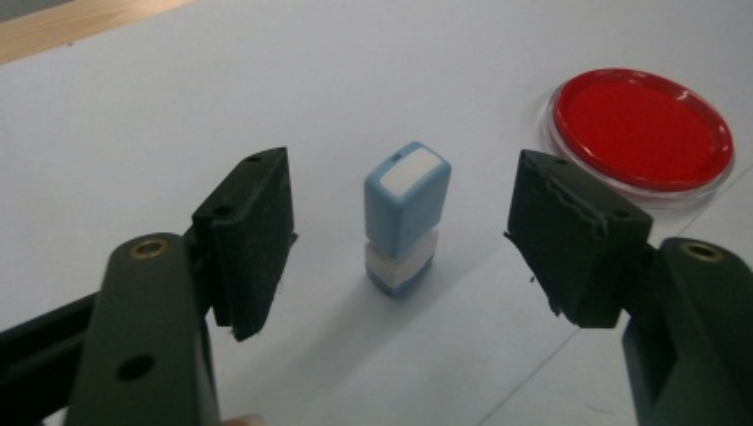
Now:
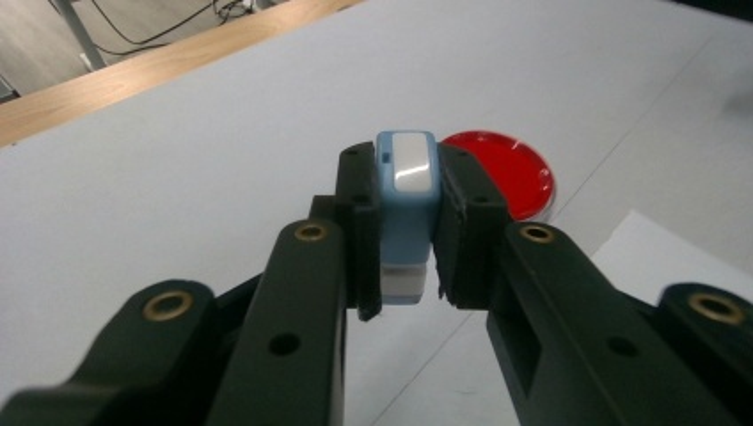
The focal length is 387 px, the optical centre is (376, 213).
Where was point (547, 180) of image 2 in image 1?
[726, 139]
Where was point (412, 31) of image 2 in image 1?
out of view
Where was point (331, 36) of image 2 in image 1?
out of view
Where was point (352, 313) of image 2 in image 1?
[448, 283]
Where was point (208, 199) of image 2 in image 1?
[276, 123]
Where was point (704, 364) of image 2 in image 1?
on the gripper
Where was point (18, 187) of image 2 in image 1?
[72, 91]
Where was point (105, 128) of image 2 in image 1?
[166, 34]
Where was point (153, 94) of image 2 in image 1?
[220, 0]
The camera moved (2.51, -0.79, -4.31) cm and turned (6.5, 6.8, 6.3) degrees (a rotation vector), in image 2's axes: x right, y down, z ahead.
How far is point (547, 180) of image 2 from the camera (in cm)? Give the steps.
Match in image 1: (726, 139)
Lens distortion: small
With the camera's turn undone = (726, 139) rotated by (-6.5, -6.8, -6.3) degrees = (638, 157)
Shift in x = 638 - 547 = 91 px
Pixels from centre = 638 - 376 = 262 px
Depth = (focal length * move right - pixels from centre * move ahead) / shift = (387 * 2.51 - 262 * (-4.31)) / 91 = (971.37 - (-1129.22)) / 91 = 2100.59 / 91 = 23.1 cm
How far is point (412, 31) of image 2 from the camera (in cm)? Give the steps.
Match in image 1: out of view, so can't triangulate
Estimated depth: about 38.1 cm
